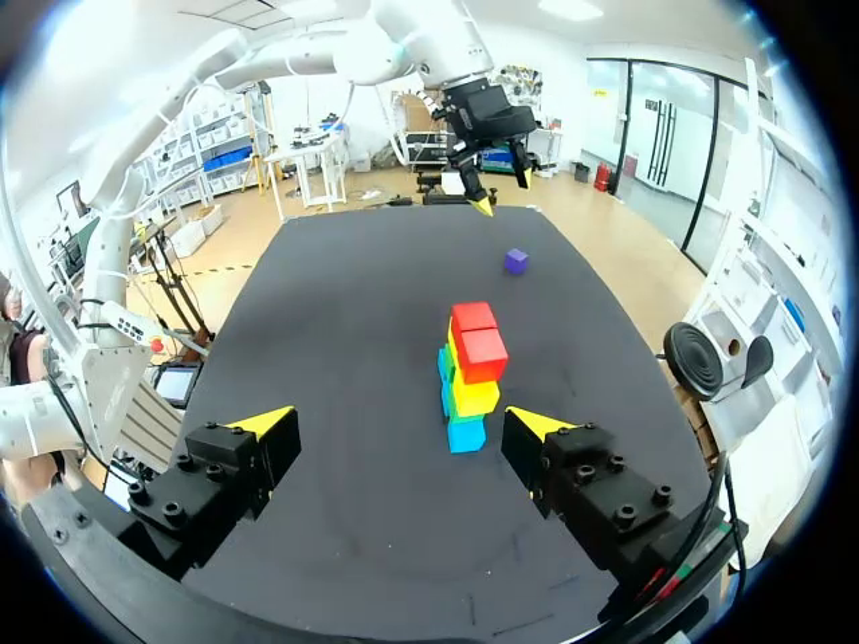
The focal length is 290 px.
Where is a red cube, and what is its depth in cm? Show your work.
Location: (481, 349)
Edge pixels: (478, 331), (486, 381)
Size in pixels = √((486 - 478)² + (381 - 331)²) = 51 px
Physical size ≈ 3.9 cm
Depth = focal length · physical size / size in pixels = 290 · 3.9 / 51 = 22.2 cm
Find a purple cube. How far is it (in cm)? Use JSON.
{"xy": [514, 260], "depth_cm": 46.1}
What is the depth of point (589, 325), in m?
0.374
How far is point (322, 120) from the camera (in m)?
2.937
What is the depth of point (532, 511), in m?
0.199
